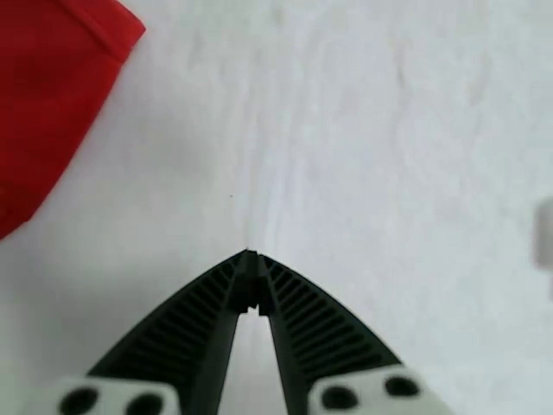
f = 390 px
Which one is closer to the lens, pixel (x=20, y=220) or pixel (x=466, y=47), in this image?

pixel (x=466, y=47)

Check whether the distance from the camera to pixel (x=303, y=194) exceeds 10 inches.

no

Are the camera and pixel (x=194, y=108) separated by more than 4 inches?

yes

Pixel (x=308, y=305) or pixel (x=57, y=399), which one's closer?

pixel (x=57, y=399)

